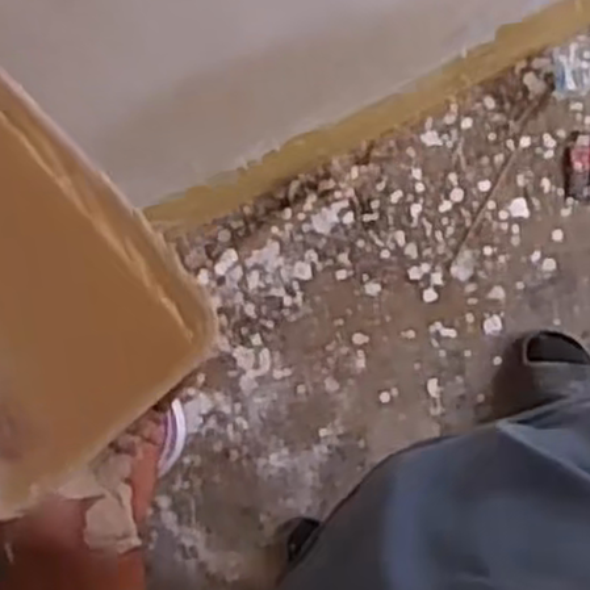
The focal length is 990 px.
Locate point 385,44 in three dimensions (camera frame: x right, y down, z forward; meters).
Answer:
(0.094, -0.255, 1.043)

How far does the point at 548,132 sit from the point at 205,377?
59.7 centimetres

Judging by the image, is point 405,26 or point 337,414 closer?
point 405,26

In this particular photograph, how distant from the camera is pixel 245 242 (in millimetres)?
1430

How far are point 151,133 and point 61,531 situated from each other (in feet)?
1.77

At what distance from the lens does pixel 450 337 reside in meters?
1.40

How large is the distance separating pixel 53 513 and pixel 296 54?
0.61 meters

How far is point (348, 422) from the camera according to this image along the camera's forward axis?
1.42 m

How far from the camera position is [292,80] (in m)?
1.01

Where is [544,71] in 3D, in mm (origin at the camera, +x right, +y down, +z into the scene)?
(346, -307, 1383)

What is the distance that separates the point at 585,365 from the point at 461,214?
0.895ft

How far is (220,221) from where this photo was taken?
143.6cm

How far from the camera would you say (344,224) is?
55.58 inches

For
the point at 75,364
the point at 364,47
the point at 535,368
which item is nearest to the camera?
the point at 75,364

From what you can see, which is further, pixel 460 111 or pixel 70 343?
pixel 460 111

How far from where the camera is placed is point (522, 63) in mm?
1386

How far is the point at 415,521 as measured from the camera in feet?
1.75

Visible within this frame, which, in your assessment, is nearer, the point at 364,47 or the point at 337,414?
the point at 364,47

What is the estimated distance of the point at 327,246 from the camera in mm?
1419

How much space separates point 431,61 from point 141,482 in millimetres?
788

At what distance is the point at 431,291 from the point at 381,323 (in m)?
0.09

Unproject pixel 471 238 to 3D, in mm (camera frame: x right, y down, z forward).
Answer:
(249, -79, 1398)

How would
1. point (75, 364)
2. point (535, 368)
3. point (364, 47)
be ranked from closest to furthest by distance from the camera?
point (75, 364)
point (364, 47)
point (535, 368)
